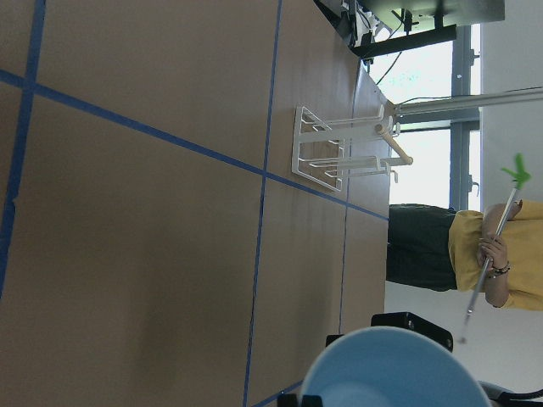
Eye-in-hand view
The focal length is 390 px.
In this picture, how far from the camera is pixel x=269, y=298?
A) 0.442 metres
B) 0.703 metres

B) 0.703 metres

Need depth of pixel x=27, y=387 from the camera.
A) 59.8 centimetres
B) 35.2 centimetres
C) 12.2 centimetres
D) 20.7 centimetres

B) 35.2 centimetres

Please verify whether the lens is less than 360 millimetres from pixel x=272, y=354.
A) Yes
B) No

B) No

